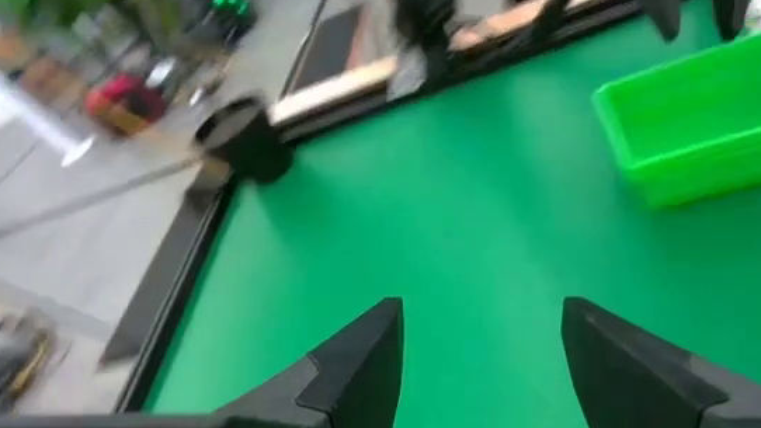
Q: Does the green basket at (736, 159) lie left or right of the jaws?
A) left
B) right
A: B) right
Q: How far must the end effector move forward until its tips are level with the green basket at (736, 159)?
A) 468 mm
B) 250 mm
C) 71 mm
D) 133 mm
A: B) 250 mm
